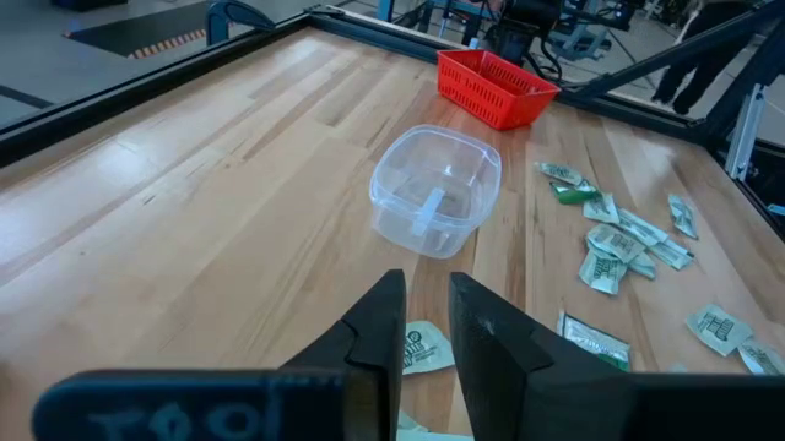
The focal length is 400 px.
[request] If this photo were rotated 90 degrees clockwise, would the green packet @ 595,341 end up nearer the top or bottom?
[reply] bottom
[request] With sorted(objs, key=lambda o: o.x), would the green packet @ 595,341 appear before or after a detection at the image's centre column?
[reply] after
